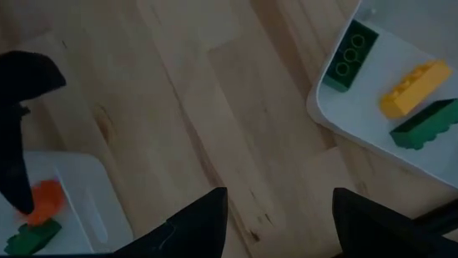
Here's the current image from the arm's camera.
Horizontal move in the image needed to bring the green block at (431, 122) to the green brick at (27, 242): left.
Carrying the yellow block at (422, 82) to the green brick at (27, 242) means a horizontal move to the left in the frame.
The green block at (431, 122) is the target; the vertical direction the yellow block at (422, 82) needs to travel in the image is down.
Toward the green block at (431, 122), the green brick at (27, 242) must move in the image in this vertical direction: up.
